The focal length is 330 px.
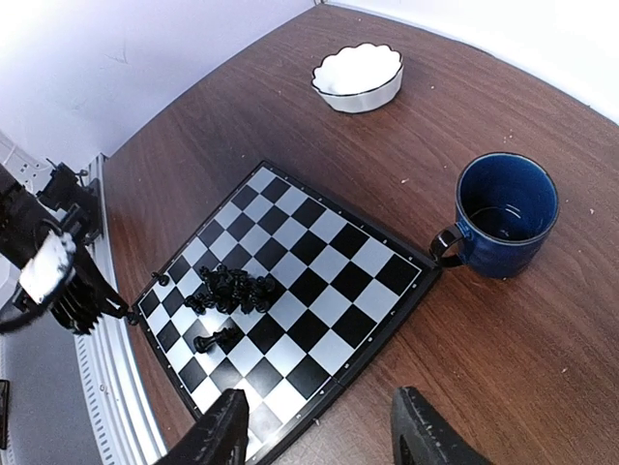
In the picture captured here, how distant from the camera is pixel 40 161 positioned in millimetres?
433

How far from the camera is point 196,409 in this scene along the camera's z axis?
29.7 cm

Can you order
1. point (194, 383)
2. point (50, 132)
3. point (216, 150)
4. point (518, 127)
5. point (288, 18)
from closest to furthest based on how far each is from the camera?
point (194, 383)
point (518, 127)
point (216, 150)
point (50, 132)
point (288, 18)

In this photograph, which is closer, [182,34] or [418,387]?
[418,387]

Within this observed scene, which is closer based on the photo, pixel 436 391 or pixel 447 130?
pixel 436 391

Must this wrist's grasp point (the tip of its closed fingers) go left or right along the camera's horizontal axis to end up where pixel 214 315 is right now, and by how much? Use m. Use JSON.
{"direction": "left", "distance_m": 0.113}

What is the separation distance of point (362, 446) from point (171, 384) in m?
0.22

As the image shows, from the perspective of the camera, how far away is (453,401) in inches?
9.52

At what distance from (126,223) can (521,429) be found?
2.071ft

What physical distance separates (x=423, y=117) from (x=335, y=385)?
1.131ft

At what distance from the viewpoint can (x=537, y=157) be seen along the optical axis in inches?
12.71

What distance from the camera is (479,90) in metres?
0.40

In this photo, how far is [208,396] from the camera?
0.984 ft

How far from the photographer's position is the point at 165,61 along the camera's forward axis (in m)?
0.67

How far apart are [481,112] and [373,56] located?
195 millimetres

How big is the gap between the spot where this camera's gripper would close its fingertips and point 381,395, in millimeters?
206

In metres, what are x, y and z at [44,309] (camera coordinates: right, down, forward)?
(-0.164, 0.048, 0.149)

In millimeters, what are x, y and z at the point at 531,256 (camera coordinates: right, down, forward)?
(184, 22, 237)

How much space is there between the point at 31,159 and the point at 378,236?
57.7 cm

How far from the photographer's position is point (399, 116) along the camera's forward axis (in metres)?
0.42

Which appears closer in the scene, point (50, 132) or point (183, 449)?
point (183, 449)

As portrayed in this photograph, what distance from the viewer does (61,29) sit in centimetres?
48.2

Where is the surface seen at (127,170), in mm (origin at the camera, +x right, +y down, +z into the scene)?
(-399, -125, 615)

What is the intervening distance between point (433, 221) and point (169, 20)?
2.384ft

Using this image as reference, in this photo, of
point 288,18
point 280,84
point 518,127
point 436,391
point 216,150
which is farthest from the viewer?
point 288,18

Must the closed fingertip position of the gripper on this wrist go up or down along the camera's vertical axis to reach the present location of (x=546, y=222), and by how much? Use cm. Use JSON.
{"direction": "up", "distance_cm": 6.1}

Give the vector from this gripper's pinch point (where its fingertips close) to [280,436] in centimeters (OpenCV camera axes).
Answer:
(-3.3, 13.4, 16.8)
